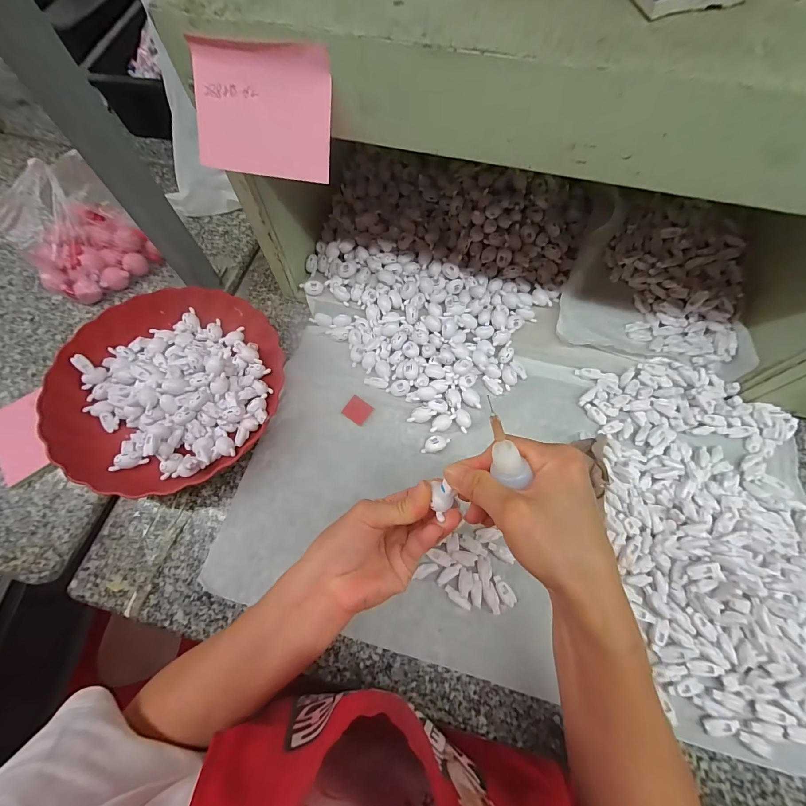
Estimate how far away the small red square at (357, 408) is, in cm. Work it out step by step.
Endpoints: (347, 402), (368, 418)
Real size ≈ 3.1 cm
Size in the image = √((368 − 347)² + (418 − 402)²) = 26 px
Focal length ≈ 350 px
Depth = focal length × real size / size in the image = 350 × 3.1 / 26 = 41.7 cm
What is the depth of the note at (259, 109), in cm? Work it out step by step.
Endpoints: (261, 43), (261, 176)
Real size ≈ 9.4 cm
Size in the image = 176 − 43 = 133 px
Depth = focal length × real size / size in the image = 350 × 9.4 / 133 = 24.7 cm
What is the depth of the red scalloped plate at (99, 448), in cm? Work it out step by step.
Endpoints: (37, 398), (280, 398)
Real size ≈ 27.8 cm
Size in the image = 280 − 37 = 243 px
Depth = focal length × real size / size in the image = 350 × 27.8 / 243 = 40.0 cm
